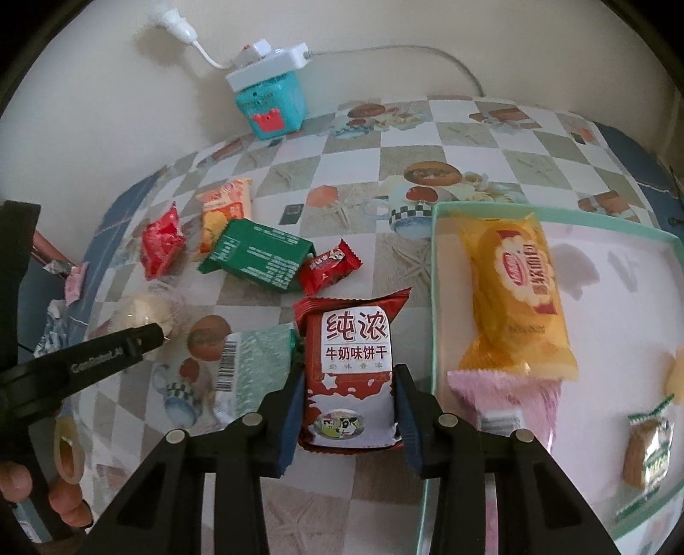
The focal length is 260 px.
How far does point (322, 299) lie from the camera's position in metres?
0.124

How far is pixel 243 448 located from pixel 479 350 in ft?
0.376

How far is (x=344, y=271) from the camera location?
177mm

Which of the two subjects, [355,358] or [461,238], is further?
[461,238]

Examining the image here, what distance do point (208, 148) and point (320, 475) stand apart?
1.695 feet

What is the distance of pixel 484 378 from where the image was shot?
111mm

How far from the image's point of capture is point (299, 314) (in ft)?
0.403

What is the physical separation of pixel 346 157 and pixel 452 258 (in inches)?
6.55

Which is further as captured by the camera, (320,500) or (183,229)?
(183,229)

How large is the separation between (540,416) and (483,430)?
0.030m

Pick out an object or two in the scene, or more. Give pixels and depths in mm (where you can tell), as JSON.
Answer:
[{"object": "white power strip", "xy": [268, 66]}, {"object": "teal box", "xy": [270, 112], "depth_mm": 277}]

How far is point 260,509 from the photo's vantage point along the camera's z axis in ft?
0.151

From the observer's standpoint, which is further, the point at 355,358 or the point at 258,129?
the point at 258,129

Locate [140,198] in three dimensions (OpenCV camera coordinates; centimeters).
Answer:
(-43.3, -21.5, 39.3)

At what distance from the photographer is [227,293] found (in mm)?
208

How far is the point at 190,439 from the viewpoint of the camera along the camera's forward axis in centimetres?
6.5

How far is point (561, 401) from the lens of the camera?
0.112m

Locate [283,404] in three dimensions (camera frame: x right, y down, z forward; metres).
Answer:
(-0.022, 0.037, 0.086)
